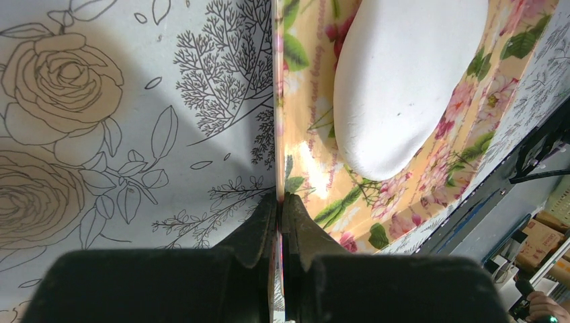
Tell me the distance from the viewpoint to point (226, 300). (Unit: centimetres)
around 3.6 cm
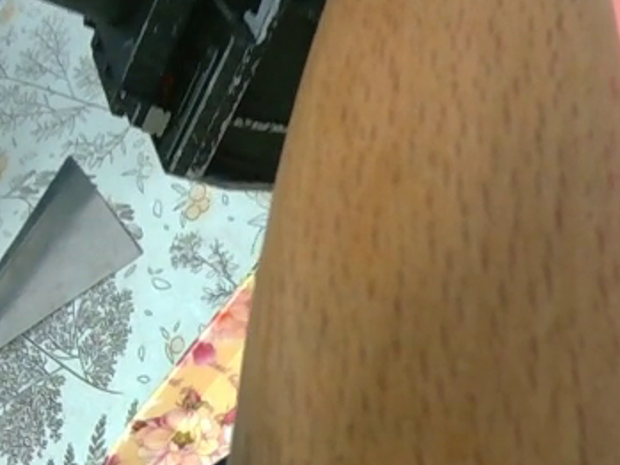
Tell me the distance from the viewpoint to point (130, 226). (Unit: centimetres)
around 38.7 cm
